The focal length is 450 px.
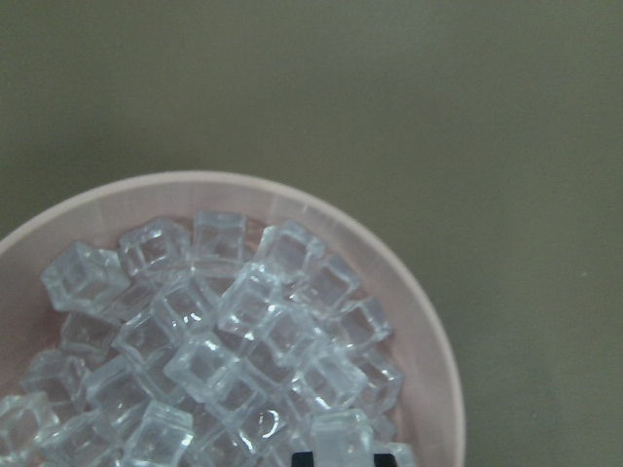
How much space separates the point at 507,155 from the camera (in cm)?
28.7

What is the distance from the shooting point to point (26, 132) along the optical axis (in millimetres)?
248

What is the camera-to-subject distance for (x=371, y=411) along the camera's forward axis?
207 mm

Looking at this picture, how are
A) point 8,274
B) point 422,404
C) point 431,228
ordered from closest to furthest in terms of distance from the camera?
point 8,274 < point 422,404 < point 431,228

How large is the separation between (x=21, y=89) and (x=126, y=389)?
17.5 cm

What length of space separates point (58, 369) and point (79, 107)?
142 millimetres

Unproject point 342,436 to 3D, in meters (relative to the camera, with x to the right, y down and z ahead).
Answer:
(0.010, 0.067, 0.152)

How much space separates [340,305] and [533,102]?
0.194 m

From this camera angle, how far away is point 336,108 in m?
0.272

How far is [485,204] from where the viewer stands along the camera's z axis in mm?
284

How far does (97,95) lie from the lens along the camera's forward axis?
0.253m

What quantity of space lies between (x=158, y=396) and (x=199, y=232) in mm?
76

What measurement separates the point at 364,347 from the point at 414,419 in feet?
0.125

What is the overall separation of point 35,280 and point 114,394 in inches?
2.37

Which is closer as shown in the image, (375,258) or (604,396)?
(375,258)

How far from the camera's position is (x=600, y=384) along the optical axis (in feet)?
0.960

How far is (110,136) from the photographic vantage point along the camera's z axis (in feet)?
0.834

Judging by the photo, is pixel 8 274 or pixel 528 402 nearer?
pixel 8 274

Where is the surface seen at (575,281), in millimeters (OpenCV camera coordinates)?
(170, 29, 292)

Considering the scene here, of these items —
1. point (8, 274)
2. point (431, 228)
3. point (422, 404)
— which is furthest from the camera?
point (431, 228)

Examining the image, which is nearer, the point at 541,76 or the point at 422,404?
the point at 422,404

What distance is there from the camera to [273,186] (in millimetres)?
164

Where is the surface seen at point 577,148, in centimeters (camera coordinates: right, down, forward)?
(17.3, -5.7, 29.3)
